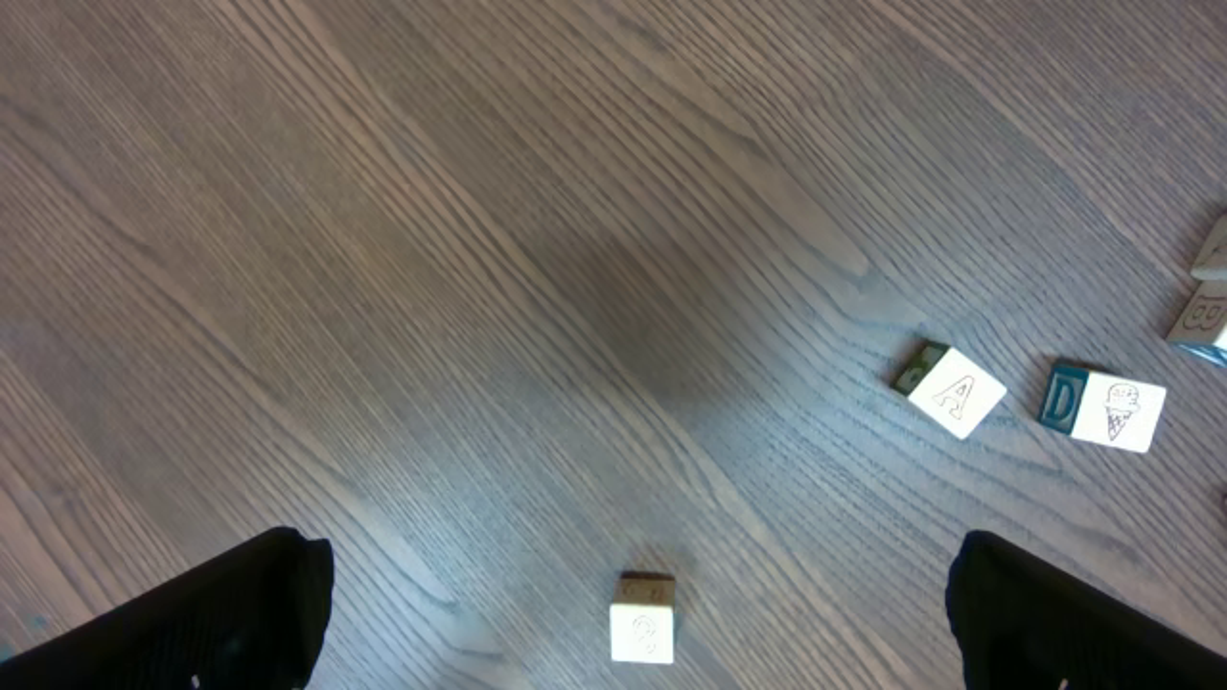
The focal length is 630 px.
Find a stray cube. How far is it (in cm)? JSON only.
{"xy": [641, 610], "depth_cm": 30.1}
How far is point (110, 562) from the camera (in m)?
0.380
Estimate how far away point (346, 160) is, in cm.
33.3
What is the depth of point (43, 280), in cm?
36.9
